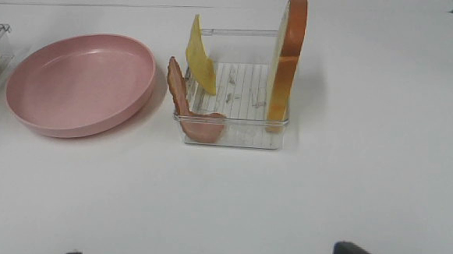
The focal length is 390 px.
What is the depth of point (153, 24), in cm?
66.9
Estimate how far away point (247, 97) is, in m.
0.54
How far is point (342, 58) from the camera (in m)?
0.58
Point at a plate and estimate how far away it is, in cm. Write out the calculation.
Position in the image: (77, 87)
Opposite edges: (7, 104), (154, 68)
Apparent span = sqrt((154 - 7)^2 + (104 - 68)^2) = 151 px
Real span ≈ 19.9 cm
Distance = focal length * real span / apparent span = 390 * 19.9 / 151 = 51.4 cm
